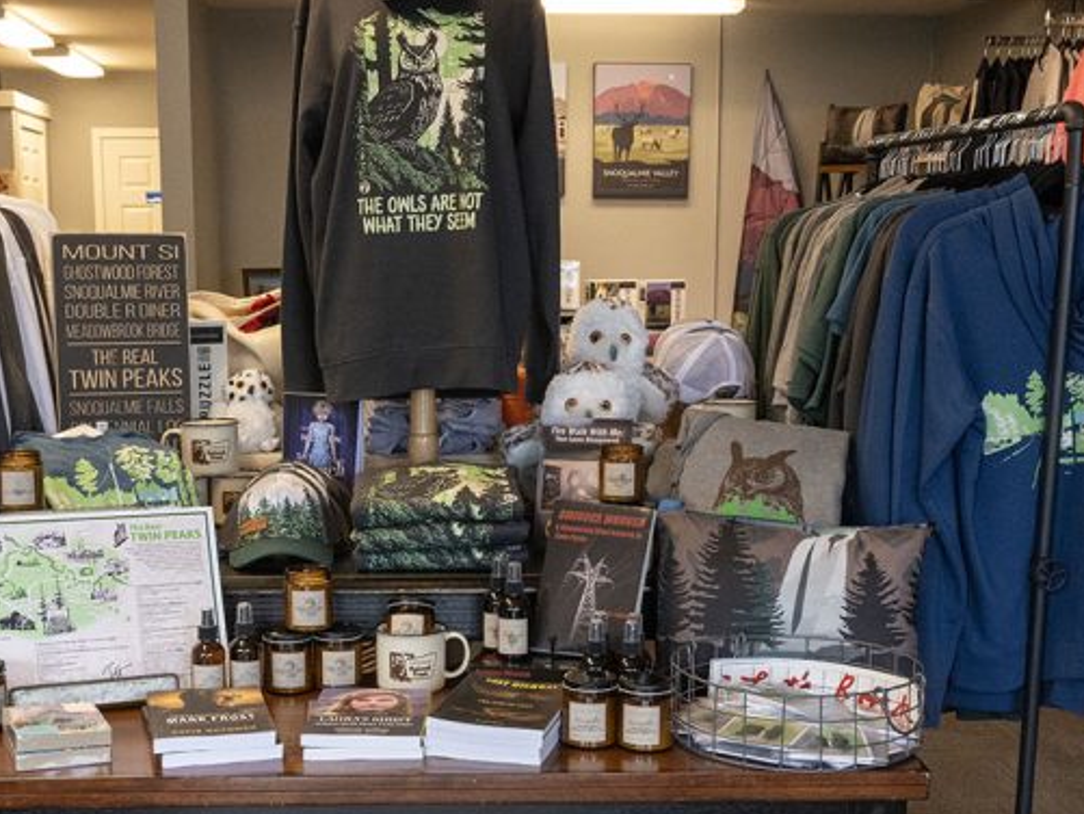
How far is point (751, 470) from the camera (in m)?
2.438
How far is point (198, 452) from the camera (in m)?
2.766
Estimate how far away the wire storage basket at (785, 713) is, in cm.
208.0
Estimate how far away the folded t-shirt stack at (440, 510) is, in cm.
248.6
